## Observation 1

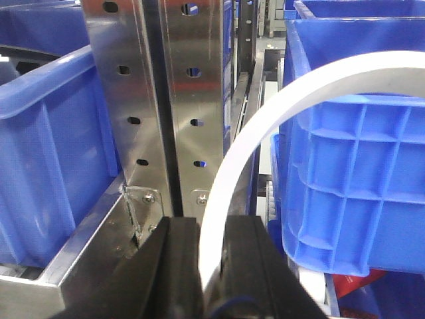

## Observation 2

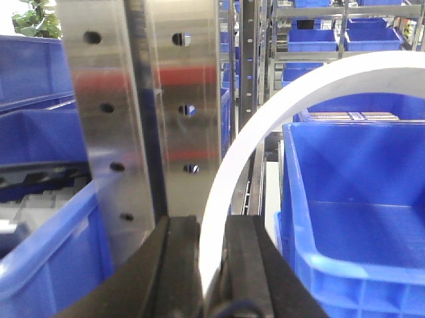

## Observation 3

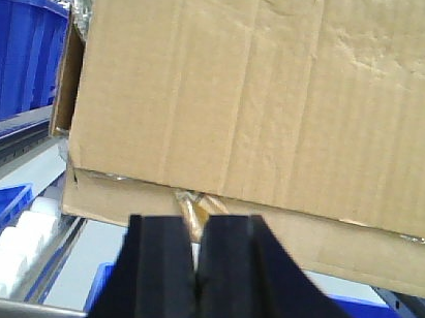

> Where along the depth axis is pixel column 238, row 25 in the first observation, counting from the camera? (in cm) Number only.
84.8
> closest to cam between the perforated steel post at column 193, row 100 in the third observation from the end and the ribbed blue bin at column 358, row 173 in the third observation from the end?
ribbed blue bin
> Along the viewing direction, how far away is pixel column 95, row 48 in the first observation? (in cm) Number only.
26.9
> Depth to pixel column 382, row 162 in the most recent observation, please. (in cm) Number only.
33.6
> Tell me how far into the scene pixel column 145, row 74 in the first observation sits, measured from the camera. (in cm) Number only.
27.8
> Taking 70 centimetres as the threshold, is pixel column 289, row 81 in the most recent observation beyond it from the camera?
nope
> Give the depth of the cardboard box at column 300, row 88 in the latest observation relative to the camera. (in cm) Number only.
33.1
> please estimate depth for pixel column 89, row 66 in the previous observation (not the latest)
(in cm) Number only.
22.6
